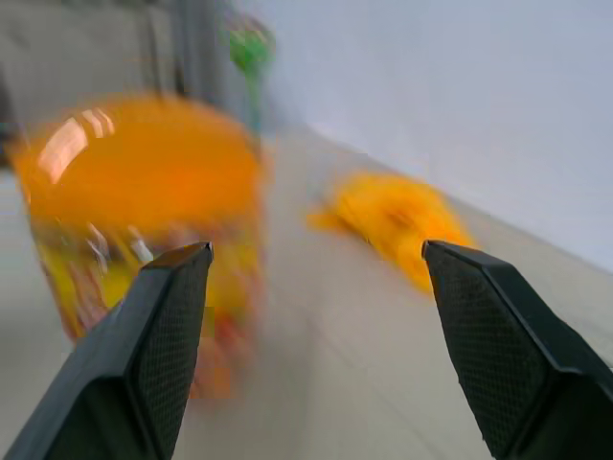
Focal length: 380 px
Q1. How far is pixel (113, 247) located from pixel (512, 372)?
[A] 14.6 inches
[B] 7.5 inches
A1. B

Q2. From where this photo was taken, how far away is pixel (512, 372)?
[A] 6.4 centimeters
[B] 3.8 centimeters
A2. A

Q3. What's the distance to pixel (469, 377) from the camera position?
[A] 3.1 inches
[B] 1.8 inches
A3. A

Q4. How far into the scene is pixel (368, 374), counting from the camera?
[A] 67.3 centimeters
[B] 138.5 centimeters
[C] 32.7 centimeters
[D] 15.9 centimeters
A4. C

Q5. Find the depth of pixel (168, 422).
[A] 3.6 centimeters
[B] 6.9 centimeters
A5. B

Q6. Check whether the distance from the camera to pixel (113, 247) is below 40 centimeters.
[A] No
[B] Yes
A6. B

